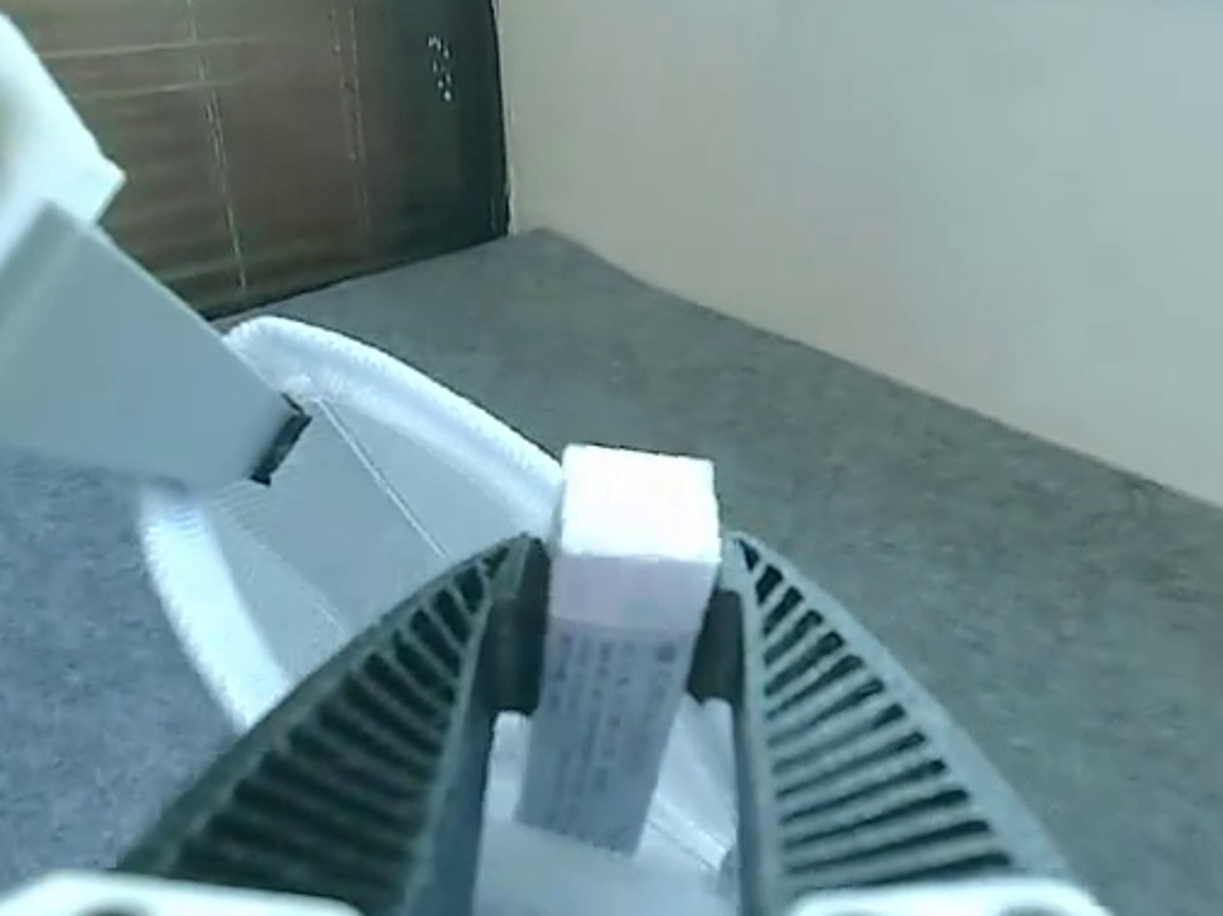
how wide would u say the white eraser located at (633,512) is
[mm] Roughly is fine. Leave out the unit. Answer: 17
I'd like the distance from the camera to the white eraser located at (633,512). [mm] Roughly is fine. Leave out the unit. Answer: 120
